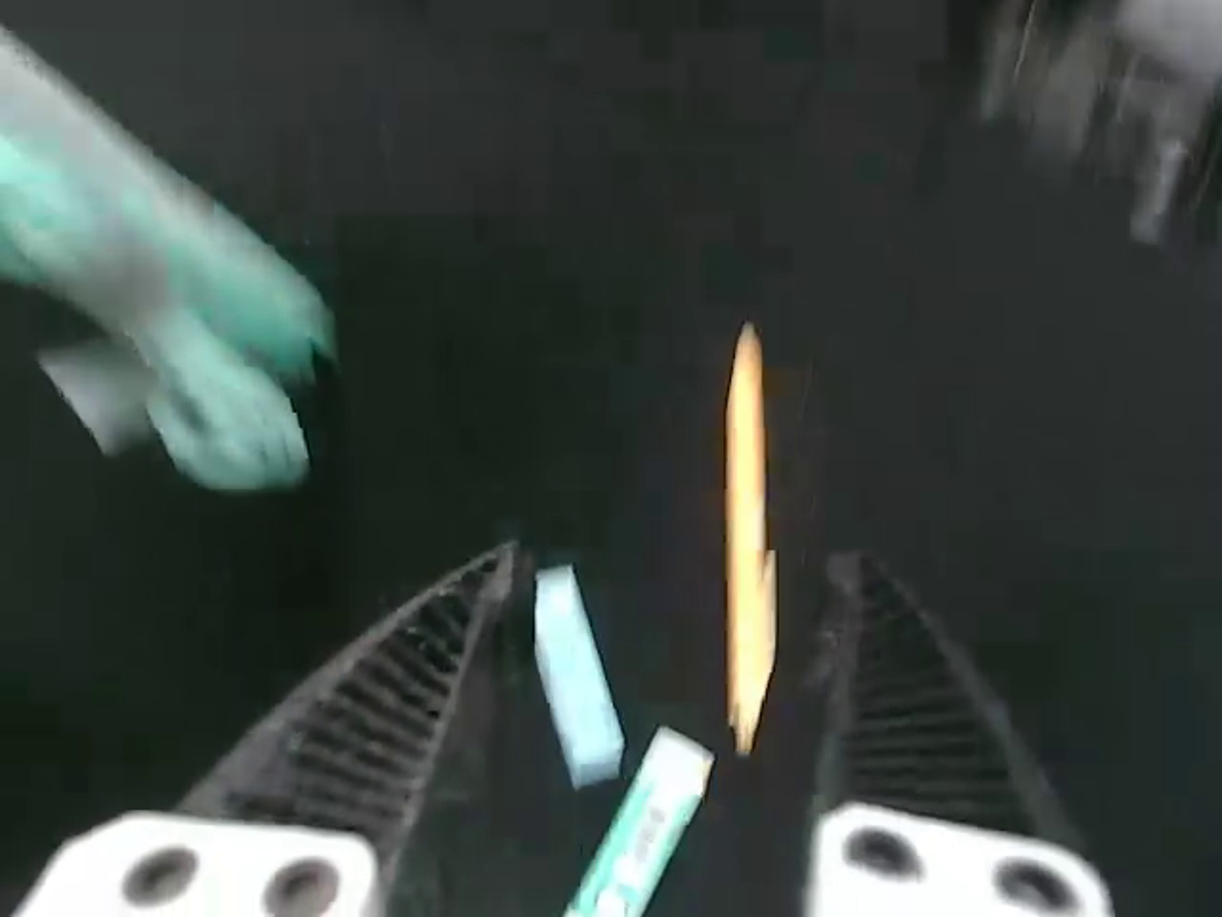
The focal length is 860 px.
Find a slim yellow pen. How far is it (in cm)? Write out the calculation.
Position in the image: (747, 518)
Edges: (750, 323), (750, 751)
Size in the image = 751 - 323 = 428 px
Actual size ≈ 15.8 cm
Distance from the camera = focal length * actual size / size in the image = 860 * 15.8 / 428 = 31.7 cm
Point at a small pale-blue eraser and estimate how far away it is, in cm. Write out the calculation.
Position in the image: (575, 675)
Edges: (541, 569), (603, 780)
Size in the image = sqrt((603 - 541)^2 + (780 - 569)^2) = 220 px
Actual size ≈ 7.1 cm
Distance from the camera = focal length * actual size / size in the image = 860 * 7.1 / 220 = 27.8 cm
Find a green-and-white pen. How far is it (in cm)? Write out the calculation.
Position in the image: (638, 843)
Edges: (613, 820), (674, 851)
Size in the image = sqrt((674 - 613)^2 + (851 - 820)^2) = 68 px
Actual size ≈ 2.2 cm
Distance from the camera = focal length * actual size / size in the image = 860 * 2.2 / 68 = 27.8 cm
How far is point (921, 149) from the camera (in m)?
0.380
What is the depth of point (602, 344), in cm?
32.5
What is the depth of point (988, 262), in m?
0.369
